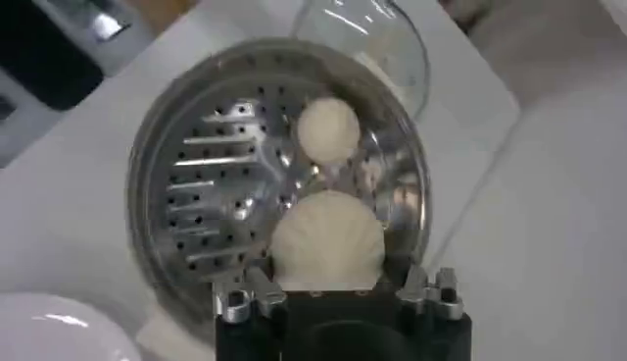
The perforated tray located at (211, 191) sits 0.340m from the camera.
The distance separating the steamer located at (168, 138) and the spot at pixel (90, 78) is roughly 0.731m.
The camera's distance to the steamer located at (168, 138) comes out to 0.326m.
